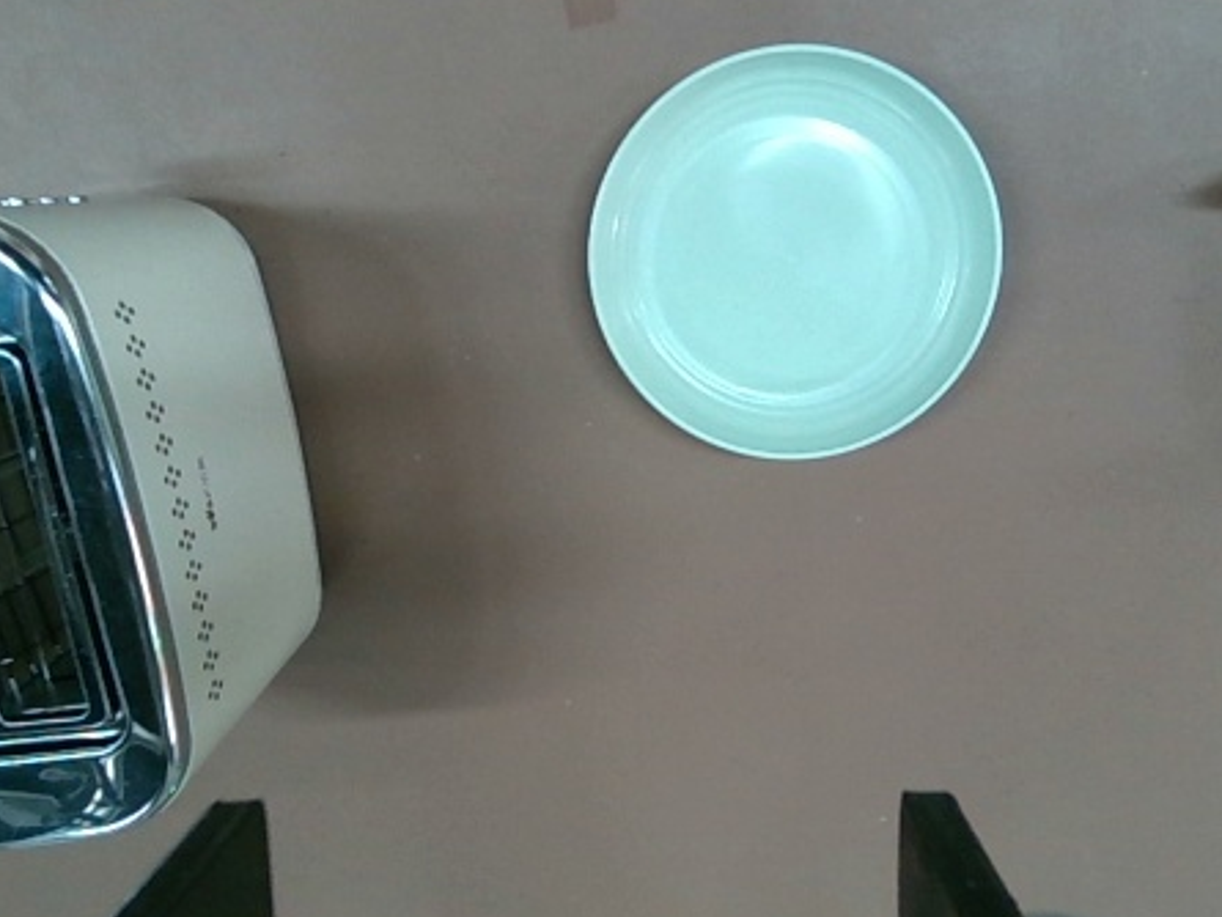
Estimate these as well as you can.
| the pale mint-green plate seen at column 794, row 226 width (real) | 7.9 inches |
| viewer distance to the pale mint-green plate seen at column 794, row 226 | 20.8 inches |
